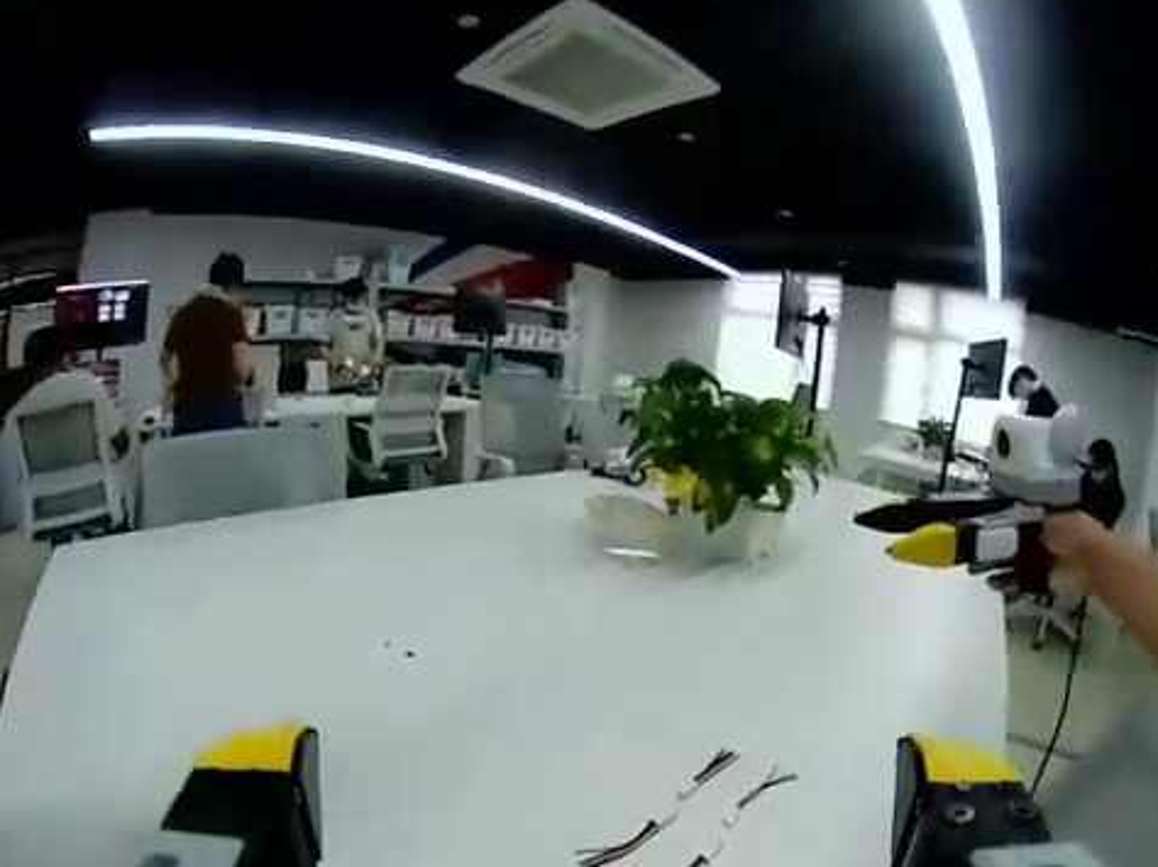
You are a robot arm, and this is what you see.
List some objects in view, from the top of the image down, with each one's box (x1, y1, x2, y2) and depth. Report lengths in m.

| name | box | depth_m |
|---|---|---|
| black monitor | [774, 271, 809, 359] | 2.173 |
| black monitor | [452, 283, 508, 337] | 4.185 |
| black monitor | [963, 339, 1007, 401] | 2.519 |
| green potted plant | [623, 359, 836, 559] | 0.822 |
| gray office chair | [366, 366, 450, 488] | 2.803 |
| white desk | [144, 393, 481, 481] | 3.161 |
| green potted plant | [916, 418, 953, 457] | 3.842 |
| gray office chair | [139, 418, 344, 528] | 0.803 |
| white desk | [860, 444, 982, 488] | 3.037 |

